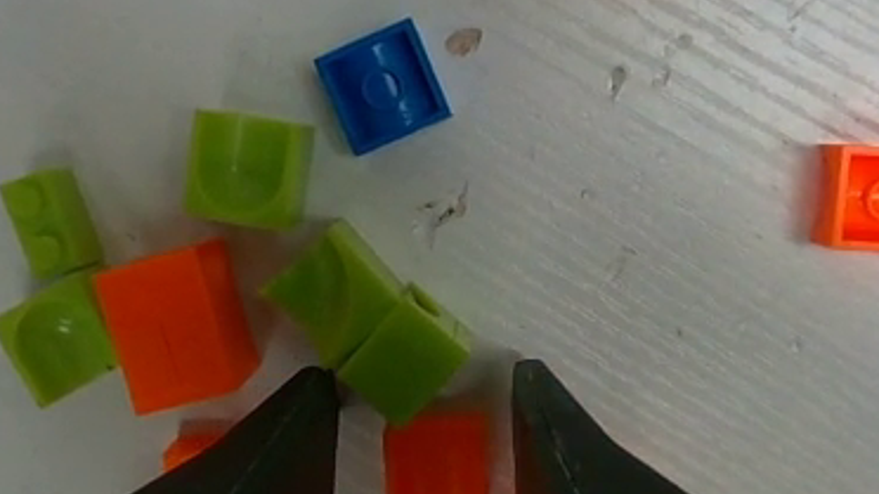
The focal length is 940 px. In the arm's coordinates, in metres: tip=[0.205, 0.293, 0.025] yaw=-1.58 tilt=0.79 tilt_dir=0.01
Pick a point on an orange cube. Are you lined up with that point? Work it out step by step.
Orange cube: pixel (440, 466)
Where the gripper would land if lowered vertically: (423, 382)
Gap right in the picture ≈ 0.002 m
Gap up in the picture ≈ -0.014 m
Picture right, in the arm's axes = (cos(yaw), sin(yaw)) = (cos(-1.58), sin(-1.58)) = (-0.009, -1.000)
Picture up, in the arm's axes = (-sin(yaw), cos(yaw)) = (1.000, -0.009)
Move = gap right × picture right + gap up × picture up = 0.002 × (-0.009, -1.000) + (-0.014) × (1.000, -0.009) = (-0.014, -0.002) m
Goal = tip + move = (0.205, 0.293) + (-0.014, -0.002) = (0.191, 0.291) m
Length of the move = √((-0.014)² + (-0.002)²) = 0.014 m
Lined up (within 0.02 m)? 0.014 < 0.02, so yes
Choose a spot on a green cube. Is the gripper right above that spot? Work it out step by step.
Green cube: pixel (402, 351)
Where the gripper would land if lowered vertically: (423, 382)
Gap right in the picture ≈ -0.003 m
Gap up in the picture ≈ 0.006 m
Picture right, in the arm's axes = (cos(yaw), sin(yaw)) = (cos(-1.58), sin(-1.58)) = (-0.009, -1.000)
Picture up, in the arm's axes = (-sin(yaw), cos(yaw)) = (1.000, -0.009)
Move = gap right × picture right + gap up × picture up = -0.003 × (-0.009, -1.000) + 0.006 × (1.000, -0.009) = (0.006, 0.003) m
Goal = tip + move = (0.205, 0.293) + (0.006, 0.003) = (0.211, 0.296) m
Length of the move = √(0.006² + 0.003²) = 0.007 m
Lined up (within 0.02 m)? 0.007 < 0.02, so yes
